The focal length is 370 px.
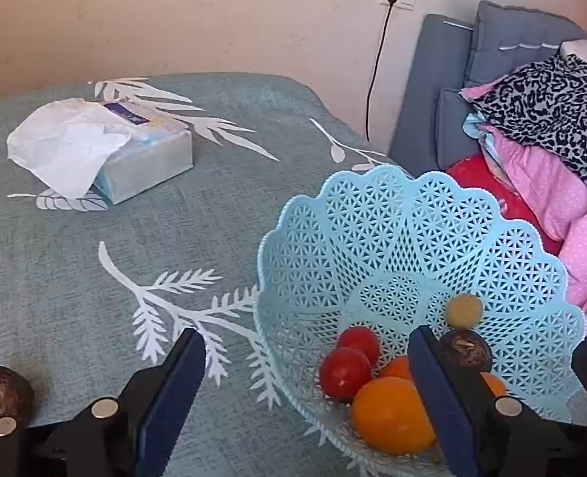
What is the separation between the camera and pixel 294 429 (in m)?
0.185

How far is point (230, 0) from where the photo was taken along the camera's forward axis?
0.914m

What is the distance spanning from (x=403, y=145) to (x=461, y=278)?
1386mm

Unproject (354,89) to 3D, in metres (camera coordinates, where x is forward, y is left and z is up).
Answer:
(1.331, -0.228, 0.567)

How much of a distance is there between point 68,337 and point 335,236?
0.192 metres

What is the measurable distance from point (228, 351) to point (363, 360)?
0.082 meters

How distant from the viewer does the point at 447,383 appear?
0.083 m

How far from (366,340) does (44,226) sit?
260 millimetres

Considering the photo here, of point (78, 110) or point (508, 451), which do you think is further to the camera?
point (78, 110)

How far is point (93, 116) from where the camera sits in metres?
0.278

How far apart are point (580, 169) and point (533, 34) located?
0.787 meters

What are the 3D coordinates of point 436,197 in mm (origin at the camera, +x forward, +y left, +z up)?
(272, -110, 32)

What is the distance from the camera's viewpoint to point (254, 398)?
0.643 feet

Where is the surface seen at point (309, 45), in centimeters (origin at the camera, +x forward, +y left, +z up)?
(112.9, -4.8, 64.4)

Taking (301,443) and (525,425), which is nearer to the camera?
(525,425)

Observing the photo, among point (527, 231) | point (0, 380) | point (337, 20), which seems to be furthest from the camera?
point (337, 20)

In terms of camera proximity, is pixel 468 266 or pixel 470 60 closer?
pixel 468 266

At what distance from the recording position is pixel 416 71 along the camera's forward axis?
136.5 centimetres

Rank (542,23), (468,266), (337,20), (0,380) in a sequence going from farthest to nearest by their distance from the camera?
(542,23)
(337,20)
(468,266)
(0,380)

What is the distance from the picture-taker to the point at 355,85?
4.351 feet

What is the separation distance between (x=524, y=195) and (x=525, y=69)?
1.873ft

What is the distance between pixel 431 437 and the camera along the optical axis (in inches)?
5.80

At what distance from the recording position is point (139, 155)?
0.287 metres
